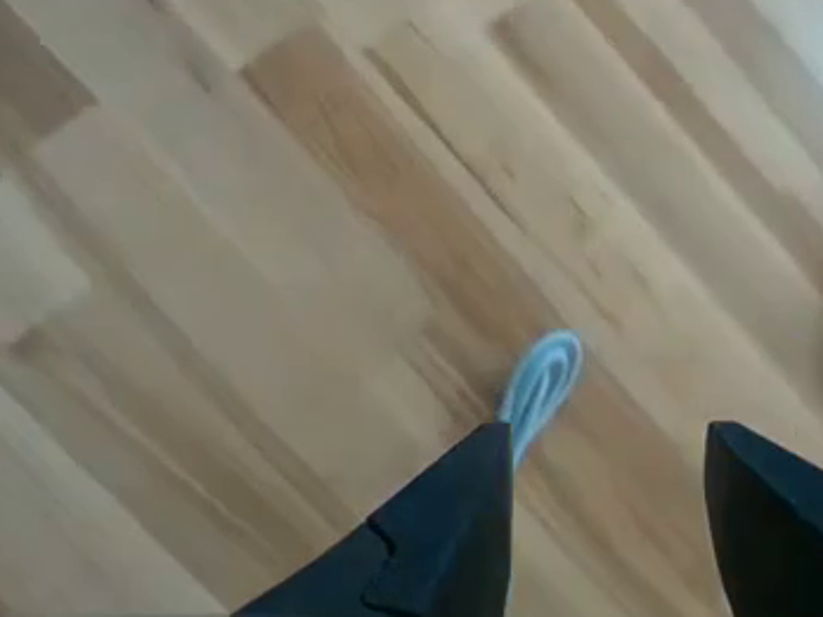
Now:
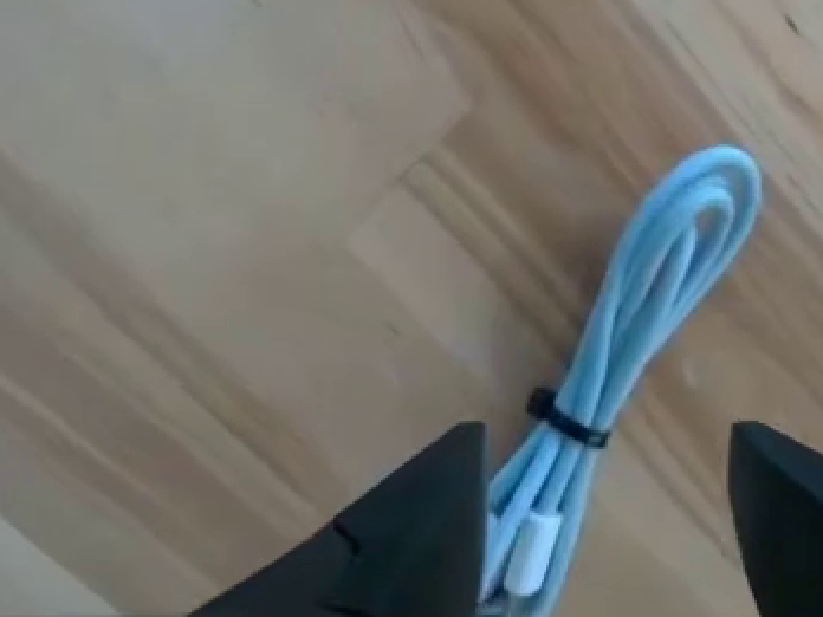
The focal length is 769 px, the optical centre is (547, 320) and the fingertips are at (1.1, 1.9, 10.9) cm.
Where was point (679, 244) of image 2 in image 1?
[541, 380]
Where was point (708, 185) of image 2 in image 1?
[554, 350]
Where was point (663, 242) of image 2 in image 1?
[535, 379]
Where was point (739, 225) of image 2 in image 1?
[571, 370]
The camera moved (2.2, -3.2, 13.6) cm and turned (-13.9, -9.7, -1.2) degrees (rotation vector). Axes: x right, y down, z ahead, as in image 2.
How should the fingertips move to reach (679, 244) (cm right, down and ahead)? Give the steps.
Same point in image 1: (541, 380)
Lens distortion: small
With the camera's turn undone = (541, 380) rotated by (13.9, 9.7, 1.2) degrees = (674, 193)
Shift in y = 193 - 244 = -51 px
Pixels from centre = 193 - 320 = -127 px
Depth = (focal length * move down - pixels from centre * move ahead) / shift = (769 * (-3.2) - (-127) * 13.6) / (-51) = (-2460.8 - (-1727.2)) / (-51) = -733.6 / (-51) = 14.4 cm
Right of the camera = (x - centre x) * depth / focal length = (679 - 547) * 14.4 / 769 = 2.5 cm
Down from the camera = (y - centre y) * depth / focal length = (244 - 320) * 14.4 / 769 = -1.4 cm
From the fingertips = (right, down, depth) - fingertips = (2.5, -1.4, 14.4) - (1.1, 1.9, 10.9) = (1.4, -3.3, 3.5) cm
If I closed now, would that point be between the fingertips? no
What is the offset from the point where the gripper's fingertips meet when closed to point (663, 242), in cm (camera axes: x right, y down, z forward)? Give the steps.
Same point in image 1: (535, 379)
Lens distortion: small
With the camera's turn undone = (535, 379) rotated by (13.9, 9.7, 1.2) degrees = (668, 191)
Shift in y = 191 - 242 = -51 px
Pixels from centre = 191 - 320 = -129 px
Depth = (focal length * move down - pixels from centre * move ahead) / shift = (769 * (-3.2) - (-129) * 13.6) / (-51) = (-2460.8 - (-1754.4)) / (-51) = -706.4 / (-51) = 13.9 cm
Right of the camera = (x - centre x) * depth / focal length = (663 - 547) * 13.9 / 769 = 2.1 cm
Down from the camera = (y - centre y) * depth / focal length = (242 - 320) * 13.9 / 769 = -1.4 cm
From the fingertips = (right, down, depth) - fingertips = (2.1, -1.4, 13.9) - (1.1, 1.9, 10.9) = (1.0, -3.3, 3.0) cm
If I closed now, would that point be between the fingertips? no
